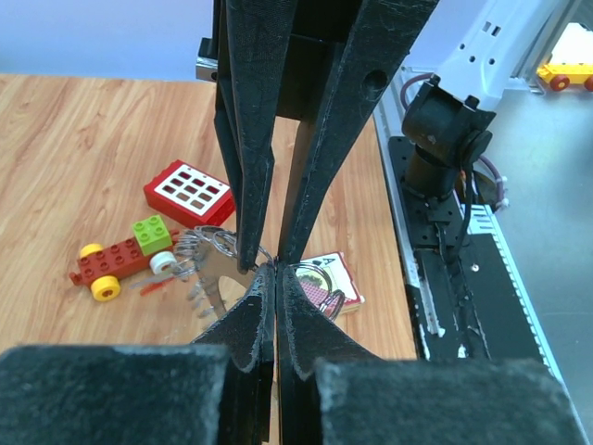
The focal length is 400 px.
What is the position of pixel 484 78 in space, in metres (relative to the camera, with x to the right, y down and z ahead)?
(0.185, -0.142, 0.402)

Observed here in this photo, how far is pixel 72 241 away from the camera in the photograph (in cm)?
45.7

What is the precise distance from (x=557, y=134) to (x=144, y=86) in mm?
673

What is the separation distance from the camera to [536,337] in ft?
1.370

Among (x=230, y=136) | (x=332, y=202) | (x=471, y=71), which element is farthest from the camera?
(x=332, y=202)

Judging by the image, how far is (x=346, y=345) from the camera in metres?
0.079

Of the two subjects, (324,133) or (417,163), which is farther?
(417,163)

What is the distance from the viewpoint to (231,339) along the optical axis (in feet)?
0.266

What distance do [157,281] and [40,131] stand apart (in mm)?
337

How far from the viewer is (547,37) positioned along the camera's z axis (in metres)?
0.690

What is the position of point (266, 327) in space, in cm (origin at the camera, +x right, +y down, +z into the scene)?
(-0.7, 2.4, 9.0)

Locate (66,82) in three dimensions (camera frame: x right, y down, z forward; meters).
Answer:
(-0.389, -0.236, 0.658)

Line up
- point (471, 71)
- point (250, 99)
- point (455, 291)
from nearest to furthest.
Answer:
point (250, 99) < point (471, 71) < point (455, 291)

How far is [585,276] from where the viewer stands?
0.473 metres

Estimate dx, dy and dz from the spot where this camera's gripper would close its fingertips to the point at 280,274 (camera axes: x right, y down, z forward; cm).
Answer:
(0.2, -0.2, -1.7)

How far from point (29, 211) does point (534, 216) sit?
641mm

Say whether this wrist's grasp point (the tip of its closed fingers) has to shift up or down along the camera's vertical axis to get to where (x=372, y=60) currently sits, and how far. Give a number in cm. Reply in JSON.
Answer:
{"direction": "up", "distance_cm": 6.9}

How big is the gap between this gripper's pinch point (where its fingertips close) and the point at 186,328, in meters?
0.286

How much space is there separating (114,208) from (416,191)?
0.384 meters

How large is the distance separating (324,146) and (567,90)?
78.6cm

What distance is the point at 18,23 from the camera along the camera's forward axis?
66.5 centimetres

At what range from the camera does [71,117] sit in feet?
1.966

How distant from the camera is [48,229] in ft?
1.525

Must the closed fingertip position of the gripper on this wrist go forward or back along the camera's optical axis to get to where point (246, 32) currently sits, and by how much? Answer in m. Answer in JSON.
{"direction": "back", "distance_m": 0.033}

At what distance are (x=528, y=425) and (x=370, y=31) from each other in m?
0.114

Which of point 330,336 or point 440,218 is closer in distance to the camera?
point 330,336

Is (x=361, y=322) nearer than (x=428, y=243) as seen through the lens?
Yes
